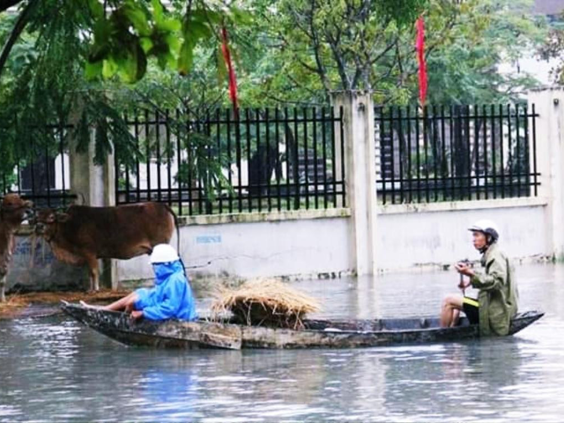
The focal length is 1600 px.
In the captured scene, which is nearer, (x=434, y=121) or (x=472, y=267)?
(x=472, y=267)

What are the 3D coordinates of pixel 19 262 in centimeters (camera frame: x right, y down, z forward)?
(-417, 81, 2537)

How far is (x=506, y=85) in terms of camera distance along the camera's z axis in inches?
2118

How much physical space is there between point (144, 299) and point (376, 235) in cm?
1173

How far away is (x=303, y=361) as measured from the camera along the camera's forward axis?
16.7 m

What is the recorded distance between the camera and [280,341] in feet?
57.8

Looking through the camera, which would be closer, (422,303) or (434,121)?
(422,303)

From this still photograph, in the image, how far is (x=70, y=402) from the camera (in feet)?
46.9

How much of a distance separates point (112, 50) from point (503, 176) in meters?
24.6

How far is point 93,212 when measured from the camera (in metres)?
25.0

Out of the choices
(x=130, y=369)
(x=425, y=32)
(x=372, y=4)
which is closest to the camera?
(x=130, y=369)

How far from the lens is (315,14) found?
33722 millimetres

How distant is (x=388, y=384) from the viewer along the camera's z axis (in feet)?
48.8

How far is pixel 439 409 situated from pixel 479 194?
18229 mm

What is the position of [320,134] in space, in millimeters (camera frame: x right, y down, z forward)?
(801, -1607, 33223)

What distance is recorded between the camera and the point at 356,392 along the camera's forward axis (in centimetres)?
1448

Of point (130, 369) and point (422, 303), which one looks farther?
point (422, 303)

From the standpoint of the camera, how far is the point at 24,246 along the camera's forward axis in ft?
83.4

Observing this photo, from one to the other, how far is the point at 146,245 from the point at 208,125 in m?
2.82

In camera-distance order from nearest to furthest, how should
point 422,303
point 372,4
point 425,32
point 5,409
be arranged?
point 5,409, point 422,303, point 372,4, point 425,32

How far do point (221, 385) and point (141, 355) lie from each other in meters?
2.54

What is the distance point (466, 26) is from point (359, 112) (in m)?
7.95

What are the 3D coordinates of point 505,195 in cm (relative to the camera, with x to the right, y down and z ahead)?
(439, -31, 3133)
